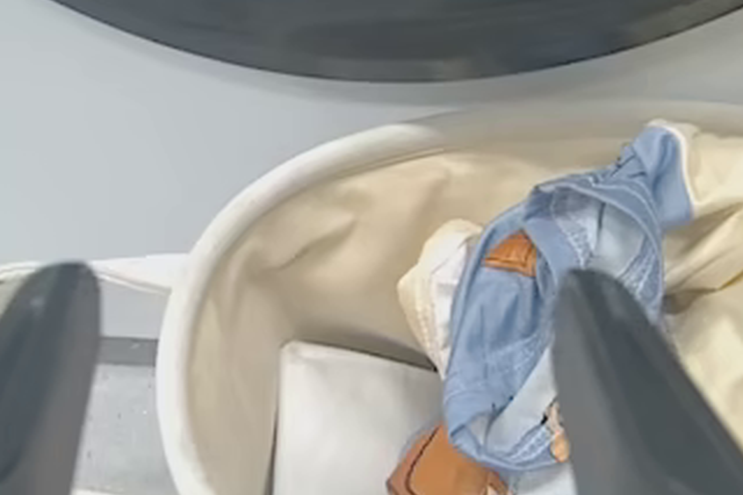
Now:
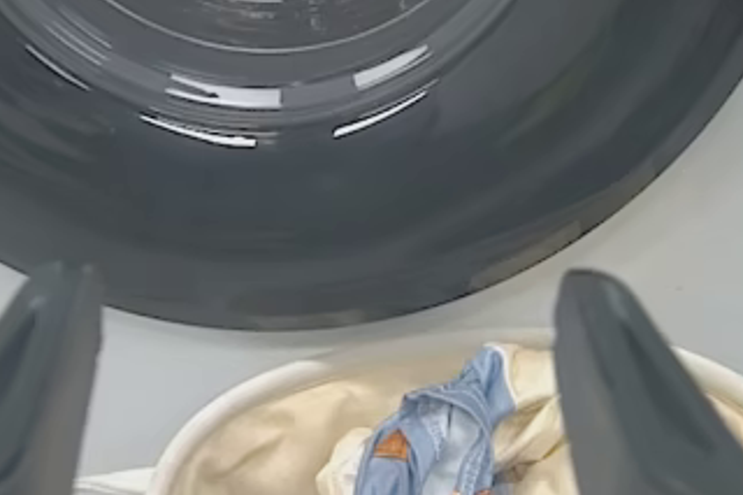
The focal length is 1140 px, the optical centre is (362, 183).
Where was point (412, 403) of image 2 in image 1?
[544, 197]
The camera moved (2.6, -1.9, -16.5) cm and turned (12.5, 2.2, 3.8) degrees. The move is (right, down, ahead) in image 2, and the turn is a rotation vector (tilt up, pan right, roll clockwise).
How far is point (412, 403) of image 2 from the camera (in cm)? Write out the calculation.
Match in image 1: (544, 197)
Lens distortion: small
Corrected for the turn = (544, 197) rotated by (-12.5, -2.2, -3.8) degrees = (512, 438)
Shift in x = 512 - 412 = 100 px
Pixels from centre = 512 - 362 = 150 px
Depth = (focal length × move right - pixels from centre × move ahead) / shift = (1140 × 2.6 - 150 × (-16.5)) / 100 = (2964 - (-2475)) / 100 = 5439 / 100 = 54.4 cm
